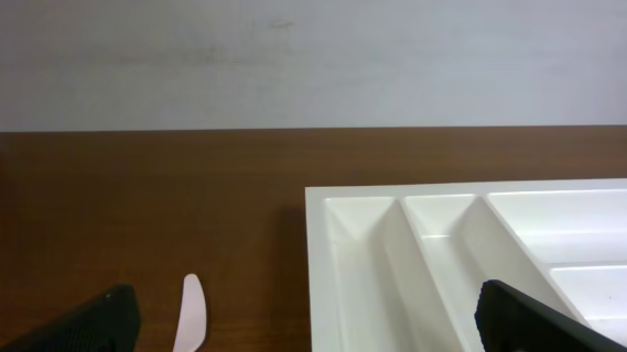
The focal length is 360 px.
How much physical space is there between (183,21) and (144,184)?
0.252 metres

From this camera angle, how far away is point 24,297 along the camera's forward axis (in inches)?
12.23

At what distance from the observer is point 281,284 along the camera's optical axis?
12.71 inches

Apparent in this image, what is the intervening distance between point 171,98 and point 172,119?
0.123 ft

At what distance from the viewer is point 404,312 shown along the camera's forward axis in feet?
0.980

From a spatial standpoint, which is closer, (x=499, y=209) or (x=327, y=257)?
(x=327, y=257)

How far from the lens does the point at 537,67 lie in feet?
1.882

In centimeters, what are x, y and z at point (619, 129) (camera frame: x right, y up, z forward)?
(52.4, 8.0, 60.9)

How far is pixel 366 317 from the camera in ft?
0.974

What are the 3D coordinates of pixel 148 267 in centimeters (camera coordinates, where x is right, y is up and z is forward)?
(-15.9, -8.8, 34.1)

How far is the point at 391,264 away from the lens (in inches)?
13.52

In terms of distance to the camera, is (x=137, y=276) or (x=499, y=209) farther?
(x=499, y=209)

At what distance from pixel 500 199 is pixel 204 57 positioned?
461 millimetres

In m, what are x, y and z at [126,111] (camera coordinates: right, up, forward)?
(-0.318, 0.109, 0.601)

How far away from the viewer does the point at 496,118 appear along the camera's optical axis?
0.614 metres

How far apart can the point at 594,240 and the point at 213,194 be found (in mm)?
427

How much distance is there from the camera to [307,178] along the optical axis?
1.564 ft

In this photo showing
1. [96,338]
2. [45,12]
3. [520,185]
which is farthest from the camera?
[45,12]

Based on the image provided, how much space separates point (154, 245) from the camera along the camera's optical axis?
0.368 m

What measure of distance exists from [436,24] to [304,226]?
375mm

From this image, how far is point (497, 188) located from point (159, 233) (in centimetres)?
36.0

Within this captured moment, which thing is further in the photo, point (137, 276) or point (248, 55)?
point (248, 55)

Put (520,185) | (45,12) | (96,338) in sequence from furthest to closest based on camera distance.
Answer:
(45,12)
(520,185)
(96,338)
